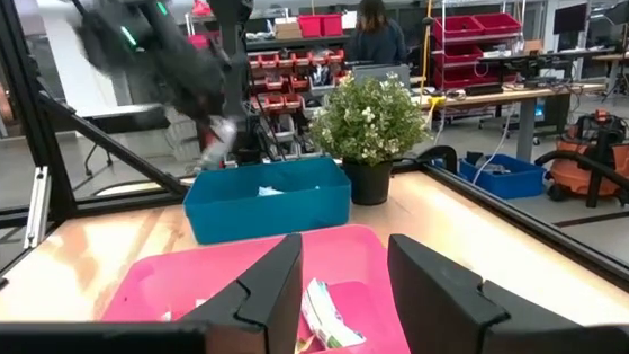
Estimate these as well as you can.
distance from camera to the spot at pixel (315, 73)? about 242 centimetres
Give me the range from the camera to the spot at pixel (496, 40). about 334 centimetres
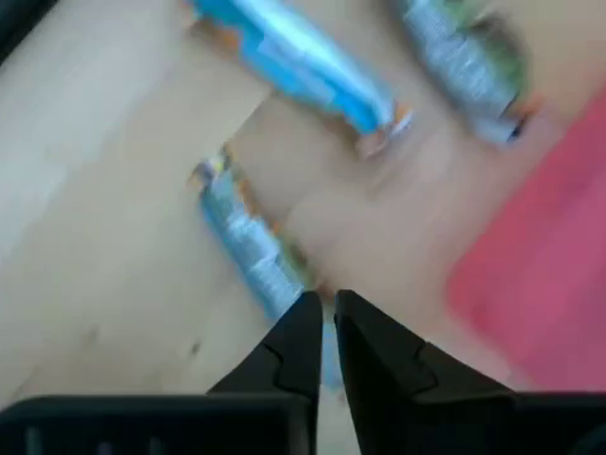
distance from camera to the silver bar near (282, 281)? about 18 centimetres
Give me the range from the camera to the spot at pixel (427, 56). about 22 centimetres
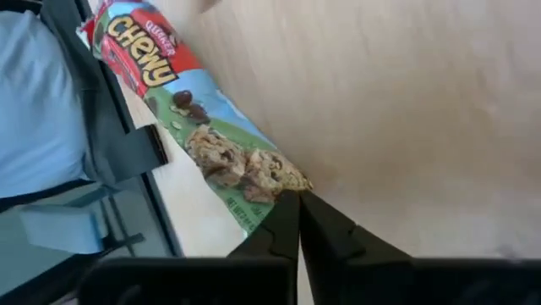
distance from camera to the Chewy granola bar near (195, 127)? about 11 centimetres
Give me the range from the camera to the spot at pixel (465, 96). about 8 centimetres
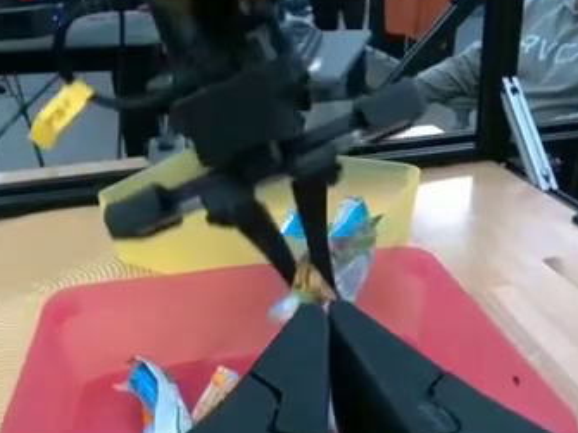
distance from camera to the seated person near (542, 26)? about 163 centimetres
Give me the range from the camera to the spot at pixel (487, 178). about 71 centimetres
